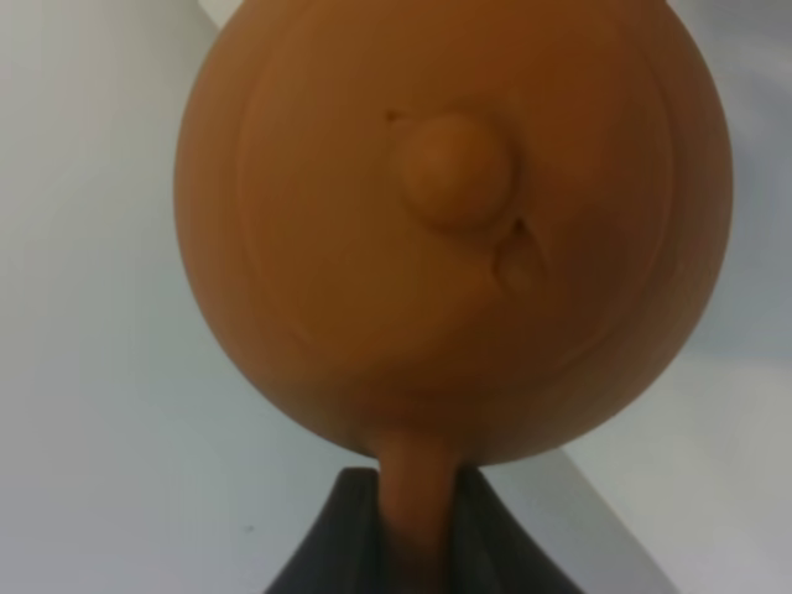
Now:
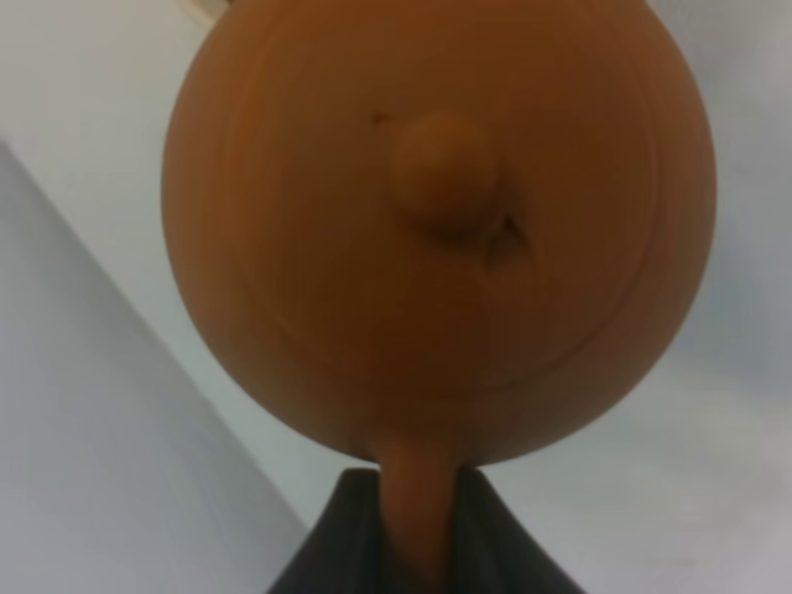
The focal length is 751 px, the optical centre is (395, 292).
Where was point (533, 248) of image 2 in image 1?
moved
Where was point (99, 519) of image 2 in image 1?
hidden
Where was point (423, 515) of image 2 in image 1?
moved
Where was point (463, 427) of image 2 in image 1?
moved
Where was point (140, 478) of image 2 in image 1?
hidden
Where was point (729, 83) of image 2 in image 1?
out of view
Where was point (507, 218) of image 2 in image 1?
moved
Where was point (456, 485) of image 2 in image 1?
on the gripper
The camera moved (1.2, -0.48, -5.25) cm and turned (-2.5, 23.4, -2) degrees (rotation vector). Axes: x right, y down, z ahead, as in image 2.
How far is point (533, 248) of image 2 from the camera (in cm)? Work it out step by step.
Same point in image 1: it moved, so can't triangulate
Depth by eye ≈ 9.1 cm
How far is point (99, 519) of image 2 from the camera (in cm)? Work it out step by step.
Same point in image 1: hidden, so can't triangulate
Depth by eye ≈ 33.8 cm
